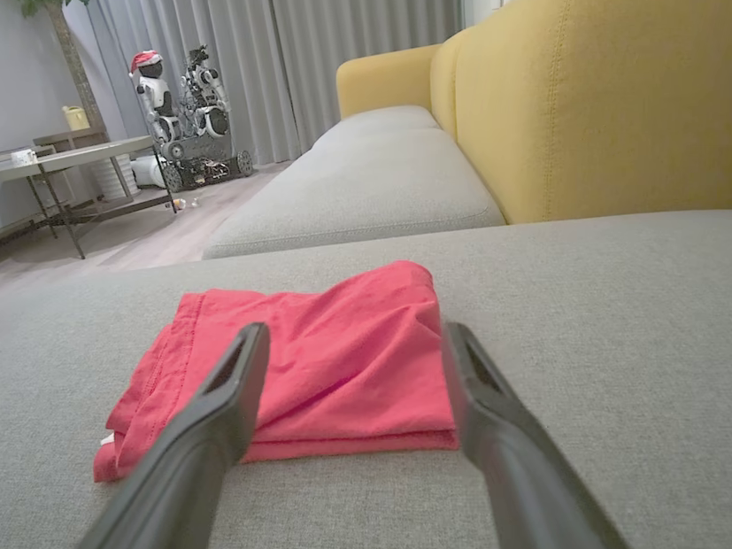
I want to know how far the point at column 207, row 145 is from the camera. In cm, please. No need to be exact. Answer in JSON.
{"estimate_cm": 345}

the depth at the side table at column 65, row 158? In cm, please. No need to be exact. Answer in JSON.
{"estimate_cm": 194}

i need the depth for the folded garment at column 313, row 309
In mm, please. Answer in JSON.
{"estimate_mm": 307}

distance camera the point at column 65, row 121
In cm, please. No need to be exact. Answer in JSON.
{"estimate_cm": 315}

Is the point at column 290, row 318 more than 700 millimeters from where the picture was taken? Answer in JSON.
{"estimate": false}

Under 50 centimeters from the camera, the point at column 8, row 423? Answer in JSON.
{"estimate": true}

